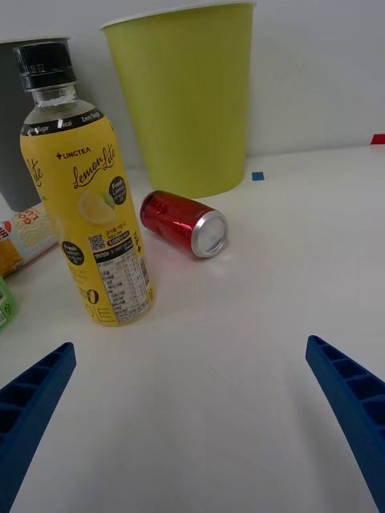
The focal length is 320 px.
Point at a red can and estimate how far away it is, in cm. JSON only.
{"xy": [196, 228], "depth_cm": 31.6}
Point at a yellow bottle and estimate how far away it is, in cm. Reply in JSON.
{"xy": [76, 164], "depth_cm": 19.3}
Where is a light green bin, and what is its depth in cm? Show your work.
Pixel: (186, 91)
Edges: (176, 9), (207, 194)
Size in the image = √((207 − 176)² + (194 − 9)²) = 188 px
Physical size ≈ 22.6 cm
Depth = focal length × physical size ÷ size in the image = 320 × 22.6 ÷ 188 = 38.5 cm
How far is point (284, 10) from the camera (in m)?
0.474
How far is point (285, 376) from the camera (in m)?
0.215
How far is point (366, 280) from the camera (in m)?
0.283
